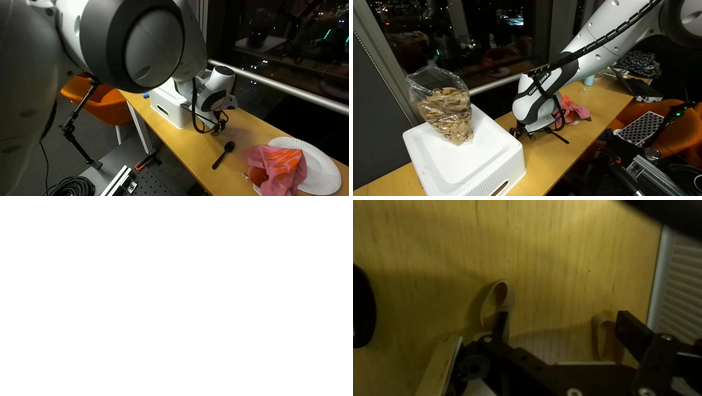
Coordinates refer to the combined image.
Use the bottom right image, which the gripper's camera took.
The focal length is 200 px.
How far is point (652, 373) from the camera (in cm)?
8.1
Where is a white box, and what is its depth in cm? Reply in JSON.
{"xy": [677, 290], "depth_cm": 14.7}
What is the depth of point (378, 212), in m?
0.124
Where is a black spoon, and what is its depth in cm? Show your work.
Position in the image: (362, 308)
Opposite edges: (364, 273), (364, 345)
Apparent span = 345 - 273 = 72 px
Actual span ≈ 5.0 cm
Distance from the camera = focal length * actual span / apparent span = 200 * 5.0 / 72 = 13.9 cm
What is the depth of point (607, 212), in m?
0.143
